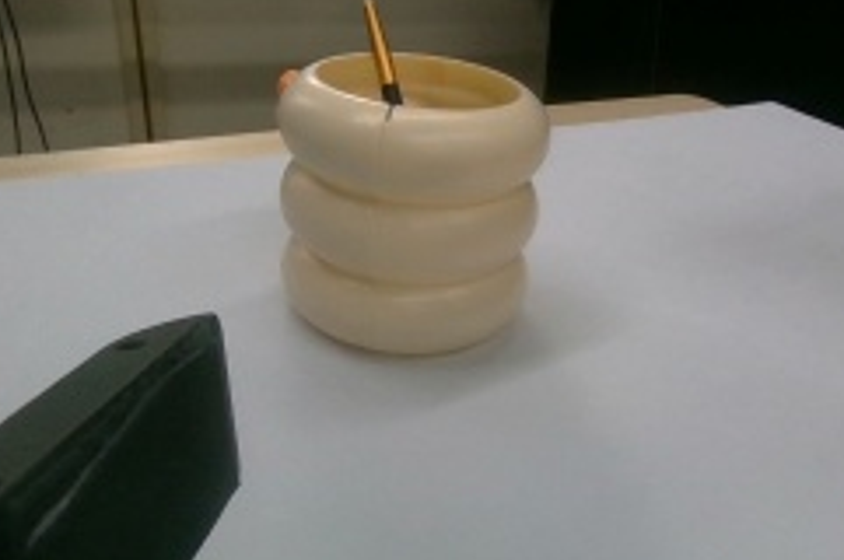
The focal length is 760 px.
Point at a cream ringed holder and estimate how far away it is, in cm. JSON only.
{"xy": [414, 204], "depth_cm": 26.6}
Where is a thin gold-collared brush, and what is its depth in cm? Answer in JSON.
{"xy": [379, 54], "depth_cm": 30.9}
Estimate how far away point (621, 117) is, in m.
0.70
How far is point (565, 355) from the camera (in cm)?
31.7
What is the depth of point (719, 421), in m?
0.29
